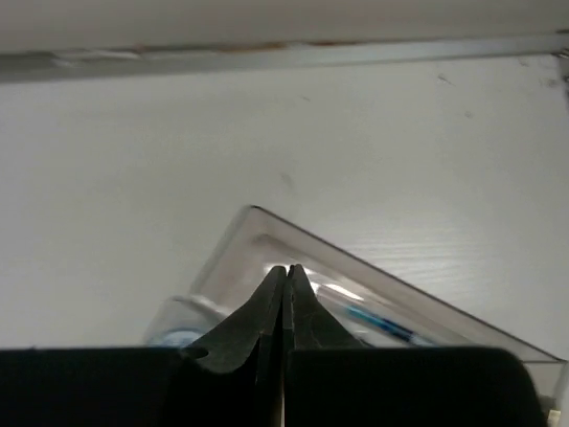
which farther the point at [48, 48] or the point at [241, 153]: the point at [48, 48]
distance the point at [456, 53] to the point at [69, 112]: 36.9 centimeters
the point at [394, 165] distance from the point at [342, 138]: 5.1 centimeters
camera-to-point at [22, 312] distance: 32.8 centimeters
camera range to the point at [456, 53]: 39.4 centimeters
